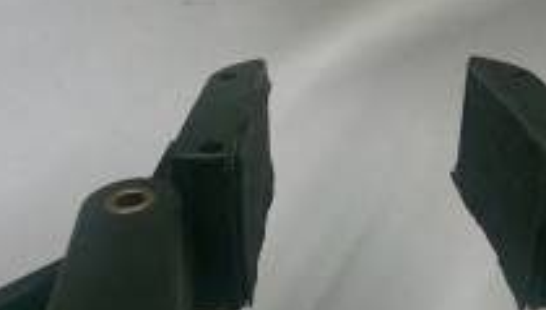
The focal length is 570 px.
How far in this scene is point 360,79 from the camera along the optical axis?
0.192 metres

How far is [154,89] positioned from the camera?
0.178 metres

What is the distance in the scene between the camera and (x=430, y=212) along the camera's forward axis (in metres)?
0.166

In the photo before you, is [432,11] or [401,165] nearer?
[401,165]

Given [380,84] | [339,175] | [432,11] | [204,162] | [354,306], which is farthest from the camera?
[432,11]

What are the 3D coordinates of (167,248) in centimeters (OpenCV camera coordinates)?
(-1.2, 1.1, 6.8)

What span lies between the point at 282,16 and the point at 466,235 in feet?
0.329

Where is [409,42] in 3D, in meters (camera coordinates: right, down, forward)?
(0.052, -0.042, 0.207)

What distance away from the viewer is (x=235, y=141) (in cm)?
8.2

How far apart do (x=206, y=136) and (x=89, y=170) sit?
0.281 ft

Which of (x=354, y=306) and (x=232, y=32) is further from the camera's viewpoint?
(x=232, y=32)

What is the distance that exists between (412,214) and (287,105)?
52mm

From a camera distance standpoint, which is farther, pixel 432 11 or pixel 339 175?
pixel 432 11

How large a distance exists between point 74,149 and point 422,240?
0.101m

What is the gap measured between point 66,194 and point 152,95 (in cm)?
4.0

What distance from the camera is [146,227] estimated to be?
0.236ft

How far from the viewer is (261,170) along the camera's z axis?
9.9cm

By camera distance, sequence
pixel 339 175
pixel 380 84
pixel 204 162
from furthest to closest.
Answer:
pixel 380 84
pixel 339 175
pixel 204 162

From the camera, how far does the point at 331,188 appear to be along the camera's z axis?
16.6 centimetres

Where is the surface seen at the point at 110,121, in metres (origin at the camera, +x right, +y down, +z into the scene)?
(-0.047, -0.010, 0.169)

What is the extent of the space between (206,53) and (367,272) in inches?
3.48

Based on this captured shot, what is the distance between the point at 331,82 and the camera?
190mm

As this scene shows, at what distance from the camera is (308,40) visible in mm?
199
